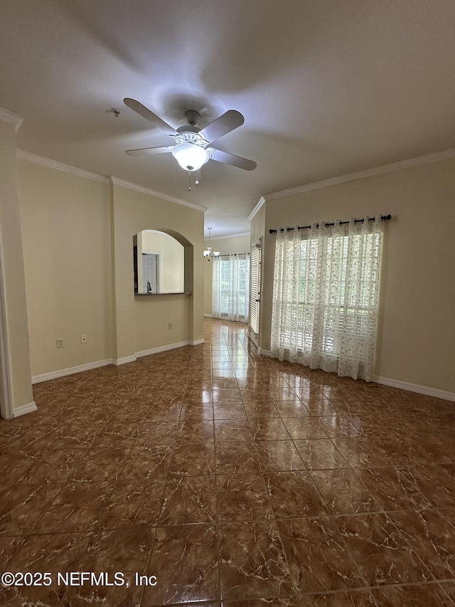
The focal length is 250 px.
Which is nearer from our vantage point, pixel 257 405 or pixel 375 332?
pixel 257 405

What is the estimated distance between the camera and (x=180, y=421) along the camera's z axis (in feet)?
7.61

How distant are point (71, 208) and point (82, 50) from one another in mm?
2087

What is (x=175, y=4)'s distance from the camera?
4.17ft

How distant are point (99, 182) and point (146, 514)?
12.5 feet

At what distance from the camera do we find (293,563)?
3.83 ft

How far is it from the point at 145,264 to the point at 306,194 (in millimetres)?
5315

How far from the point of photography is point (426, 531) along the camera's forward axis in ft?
4.34

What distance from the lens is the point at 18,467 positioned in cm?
171

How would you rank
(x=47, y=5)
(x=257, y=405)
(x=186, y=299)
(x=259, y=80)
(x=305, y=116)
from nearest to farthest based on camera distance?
(x=47, y=5)
(x=259, y=80)
(x=305, y=116)
(x=257, y=405)
(x=186, y=299)

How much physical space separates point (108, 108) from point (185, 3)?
1.09 metres

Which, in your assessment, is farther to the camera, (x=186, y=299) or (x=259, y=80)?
(x=186, y=299)

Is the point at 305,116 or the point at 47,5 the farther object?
the point at 305,116

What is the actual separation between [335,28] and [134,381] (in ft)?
11.8

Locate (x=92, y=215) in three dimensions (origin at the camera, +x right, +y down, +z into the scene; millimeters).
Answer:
(-1876, -1217, 3467)

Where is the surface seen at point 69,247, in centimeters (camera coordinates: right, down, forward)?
(-207, -73, 326)

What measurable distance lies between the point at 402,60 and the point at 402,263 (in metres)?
2.04

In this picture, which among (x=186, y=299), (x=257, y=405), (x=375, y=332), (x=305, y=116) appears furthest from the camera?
(x=186, y=299)

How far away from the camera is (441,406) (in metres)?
2.66

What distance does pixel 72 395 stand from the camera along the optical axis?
9.13 ft

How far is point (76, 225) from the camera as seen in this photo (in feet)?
10.8

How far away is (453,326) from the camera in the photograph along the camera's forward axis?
8.95ft

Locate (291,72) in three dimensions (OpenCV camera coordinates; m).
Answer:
(0.43, -1.53, 1.65)
